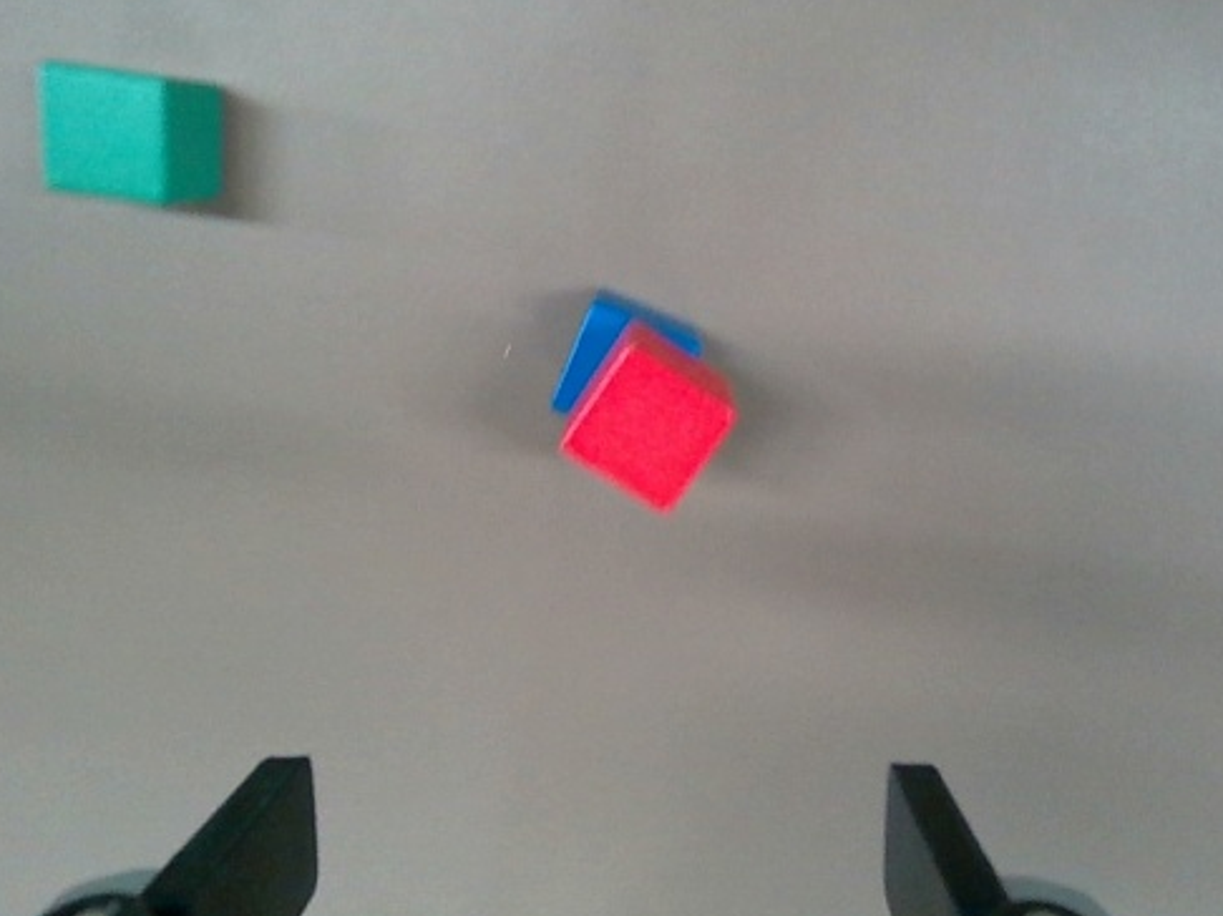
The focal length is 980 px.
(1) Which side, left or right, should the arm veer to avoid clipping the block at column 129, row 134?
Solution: Right
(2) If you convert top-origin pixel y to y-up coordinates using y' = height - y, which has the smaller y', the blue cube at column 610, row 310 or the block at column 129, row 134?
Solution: The blue cube
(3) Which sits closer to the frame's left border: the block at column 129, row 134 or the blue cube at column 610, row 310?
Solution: The block
